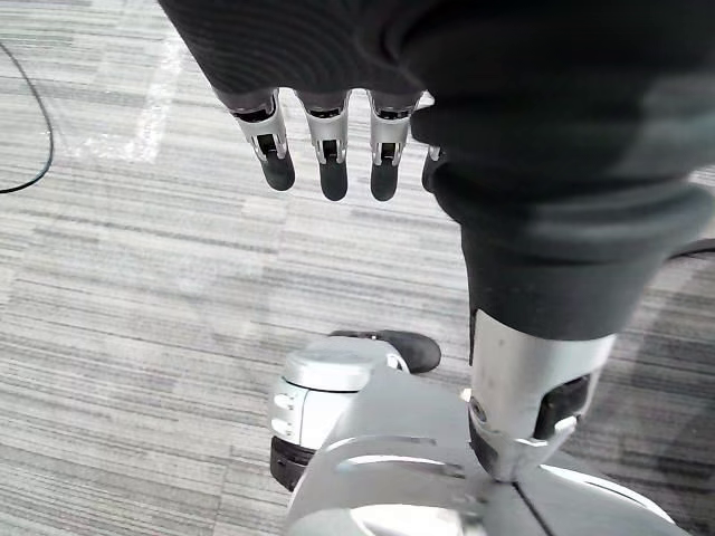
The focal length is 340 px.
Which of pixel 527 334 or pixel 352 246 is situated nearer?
pixel 527 334

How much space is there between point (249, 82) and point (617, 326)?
102 mm

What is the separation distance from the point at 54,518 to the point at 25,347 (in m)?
0.283

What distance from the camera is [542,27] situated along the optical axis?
4.1cm

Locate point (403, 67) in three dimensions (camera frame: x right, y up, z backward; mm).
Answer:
(7, 38, -61)

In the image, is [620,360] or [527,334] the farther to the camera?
[620,360]

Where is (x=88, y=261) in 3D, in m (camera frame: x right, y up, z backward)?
(-0.492, 0.028, -0.593)

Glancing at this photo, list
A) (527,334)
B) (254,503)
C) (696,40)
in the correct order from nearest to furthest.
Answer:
(696,40)
(527,334)
(254,503)

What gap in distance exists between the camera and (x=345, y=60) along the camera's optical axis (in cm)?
7.5

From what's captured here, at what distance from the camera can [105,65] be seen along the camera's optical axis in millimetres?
660

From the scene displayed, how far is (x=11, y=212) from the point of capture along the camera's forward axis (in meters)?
0.610

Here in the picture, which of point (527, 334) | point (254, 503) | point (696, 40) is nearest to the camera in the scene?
point (696, 40)

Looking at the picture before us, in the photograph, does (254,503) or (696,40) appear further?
(254,503)

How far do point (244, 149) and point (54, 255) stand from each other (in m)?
0.385

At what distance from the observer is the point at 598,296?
58mm

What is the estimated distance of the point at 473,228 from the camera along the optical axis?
0.205 feet

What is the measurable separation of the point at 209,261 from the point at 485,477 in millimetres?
582

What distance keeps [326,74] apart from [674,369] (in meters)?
0.703

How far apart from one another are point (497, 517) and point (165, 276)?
63.3 cm

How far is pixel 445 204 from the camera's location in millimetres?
67

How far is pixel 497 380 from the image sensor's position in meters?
0.077

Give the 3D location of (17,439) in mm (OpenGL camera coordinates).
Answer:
(-583, -269, -548)

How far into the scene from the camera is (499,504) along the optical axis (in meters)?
0.090
